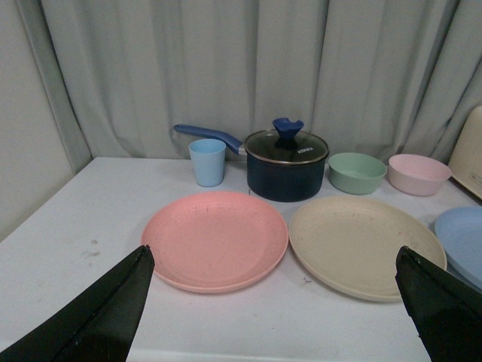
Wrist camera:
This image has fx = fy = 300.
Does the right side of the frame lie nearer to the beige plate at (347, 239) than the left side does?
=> Yes.
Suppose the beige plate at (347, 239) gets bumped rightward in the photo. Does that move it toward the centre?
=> No.
